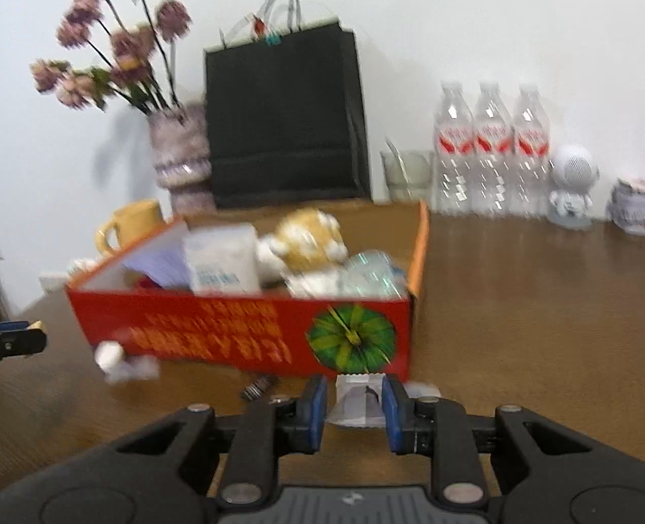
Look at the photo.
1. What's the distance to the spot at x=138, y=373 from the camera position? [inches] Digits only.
11.4
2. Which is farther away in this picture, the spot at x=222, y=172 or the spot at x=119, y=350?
spot at x=222, y=172
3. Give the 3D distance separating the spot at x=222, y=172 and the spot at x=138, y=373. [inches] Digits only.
16.4
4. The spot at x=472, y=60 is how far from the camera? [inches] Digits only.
21.0
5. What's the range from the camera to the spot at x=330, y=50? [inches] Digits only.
19.3
